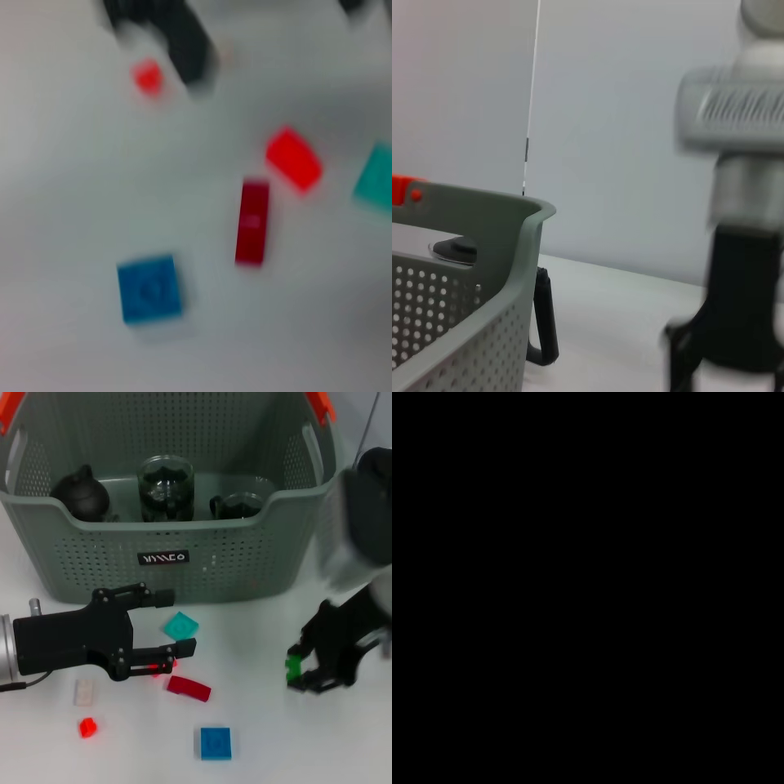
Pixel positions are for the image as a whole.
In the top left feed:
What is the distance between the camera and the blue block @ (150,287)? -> 25.5 centimetres.
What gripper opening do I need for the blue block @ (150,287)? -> 3.1 centimetres.
